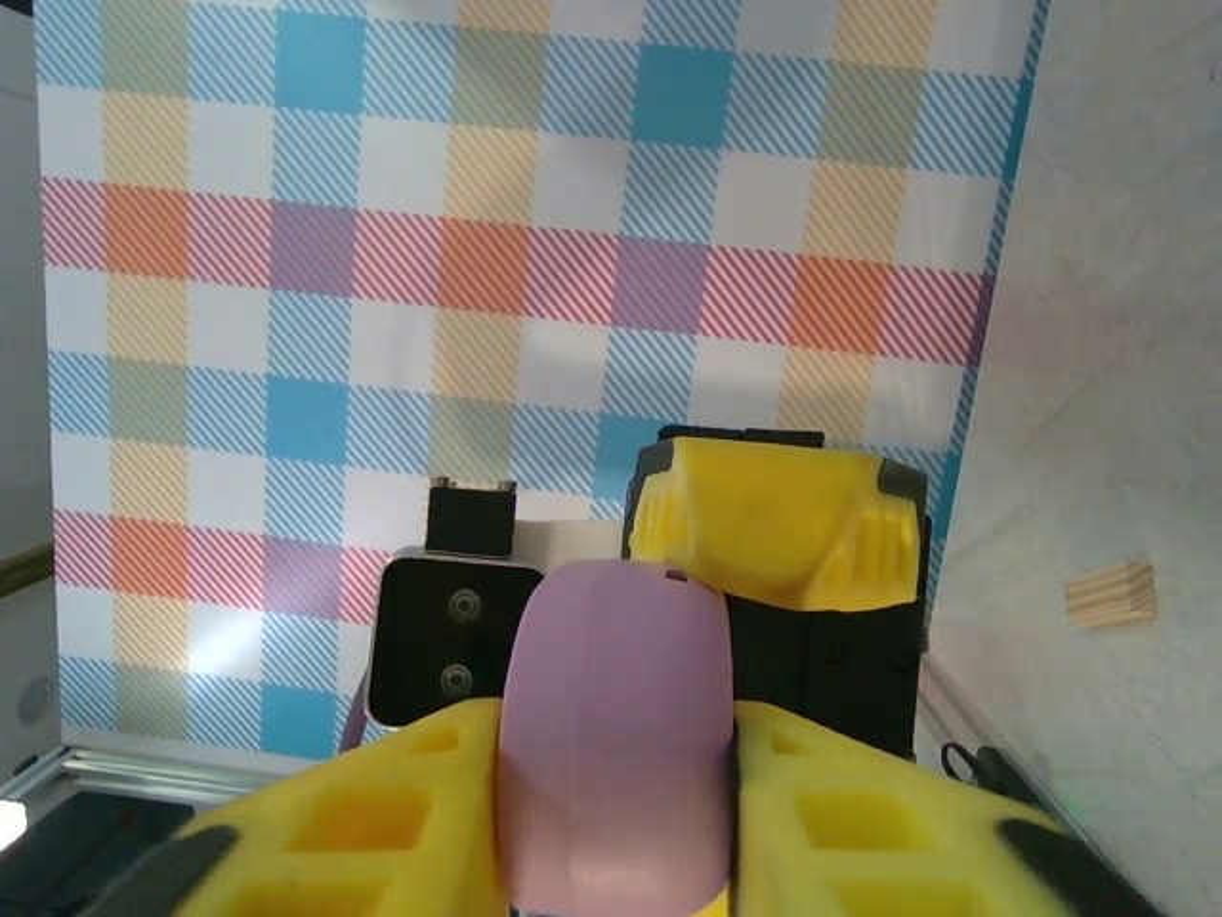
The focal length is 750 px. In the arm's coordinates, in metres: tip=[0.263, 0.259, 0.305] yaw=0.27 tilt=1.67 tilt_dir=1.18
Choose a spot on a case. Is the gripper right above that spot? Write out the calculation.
Case: at (615, 726)
Spot straight below the gripper: right of the image
Gap right in the image ≈ 0.004 m
Gap up in the image ≈ -0.016 m
Image right, in the arm's axes = (cos(yaw), sin(yaw)) = (cos(0.27), sin(0.27)) = (0.964, 0.267)
Image up, in the arm's axes = (-sin(yaw), cos(yaw)) = (-0.267, 0.964)
Move = gap right * image right + gap up * image up = 0.004 * (0.964, 0.267) + (-0.016) * (-0.267, 0.964) = (0.008, -0.014) m
Goal = tip + move = (0.263, 0.259) + (0.008, -0.014) = (0.271, 0.245) m
Distance to move = sqrt(0.008^2 + (-0.014)^2) = 0.016 m
Lined up (within 0.02 m)? 0.016 < 0.02, so yes
